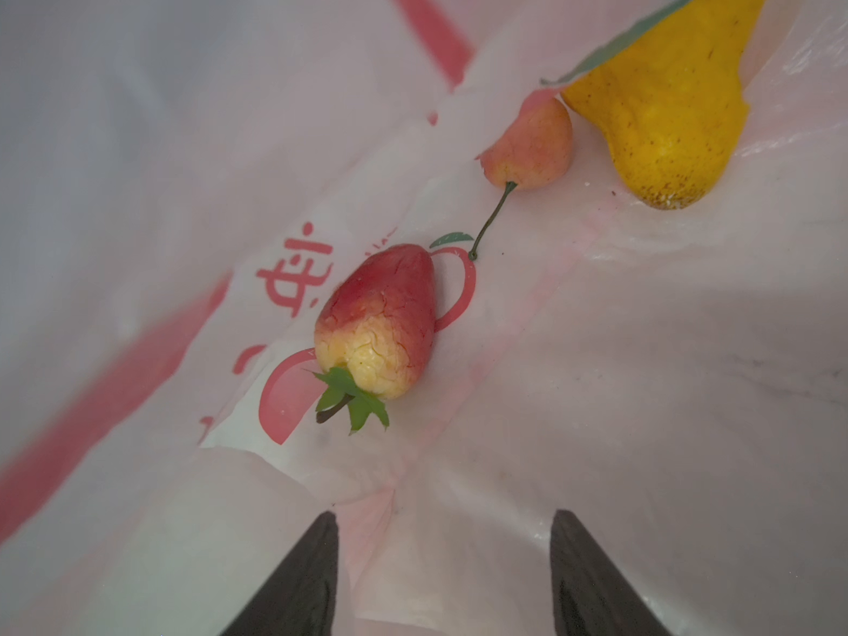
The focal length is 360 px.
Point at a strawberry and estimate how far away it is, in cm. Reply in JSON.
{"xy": [375, 324], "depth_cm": 13.7}
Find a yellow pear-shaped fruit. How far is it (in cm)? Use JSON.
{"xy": [663, 101], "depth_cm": 12.3}
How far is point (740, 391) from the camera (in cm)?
11.6
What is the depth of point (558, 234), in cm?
16.2
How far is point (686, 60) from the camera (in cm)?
11.9
